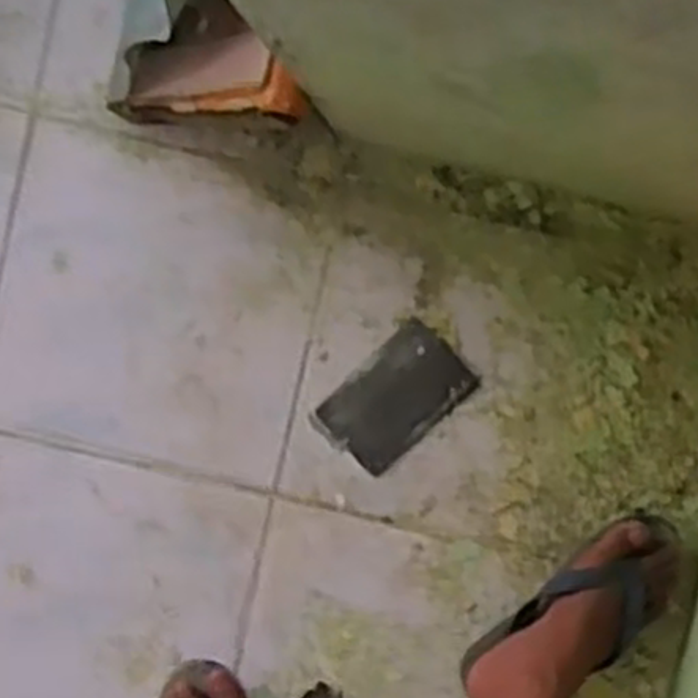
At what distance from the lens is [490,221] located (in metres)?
1.088

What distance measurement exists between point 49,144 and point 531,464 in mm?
531

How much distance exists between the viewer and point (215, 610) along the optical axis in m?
1.104

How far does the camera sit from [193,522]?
111.5 centimetres

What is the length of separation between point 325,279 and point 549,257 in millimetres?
211

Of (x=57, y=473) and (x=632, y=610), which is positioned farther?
(x=57, y=473)

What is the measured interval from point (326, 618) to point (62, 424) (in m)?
0.310

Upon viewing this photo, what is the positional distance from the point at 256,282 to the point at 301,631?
331 mm

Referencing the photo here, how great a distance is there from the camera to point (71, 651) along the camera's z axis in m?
1.122

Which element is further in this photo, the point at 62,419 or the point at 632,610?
the point at 62,419

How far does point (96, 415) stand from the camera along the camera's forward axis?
1118mm

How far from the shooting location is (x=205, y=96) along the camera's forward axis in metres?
0.982

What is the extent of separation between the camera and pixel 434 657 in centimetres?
108.3

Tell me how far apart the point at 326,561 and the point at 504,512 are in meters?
0.176

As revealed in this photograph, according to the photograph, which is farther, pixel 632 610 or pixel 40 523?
pixel 40 523

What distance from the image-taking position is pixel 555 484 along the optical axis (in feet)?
3.526

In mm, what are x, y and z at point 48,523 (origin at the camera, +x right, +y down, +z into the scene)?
(-285, 168, 1123)

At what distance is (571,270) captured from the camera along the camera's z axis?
1073 mm

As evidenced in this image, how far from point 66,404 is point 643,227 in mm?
566

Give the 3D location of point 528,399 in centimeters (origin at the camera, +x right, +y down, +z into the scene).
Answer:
(16.9, 4.7, 107.7)

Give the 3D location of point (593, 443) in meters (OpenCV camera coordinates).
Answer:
(0.230, 0.089, 1.071)
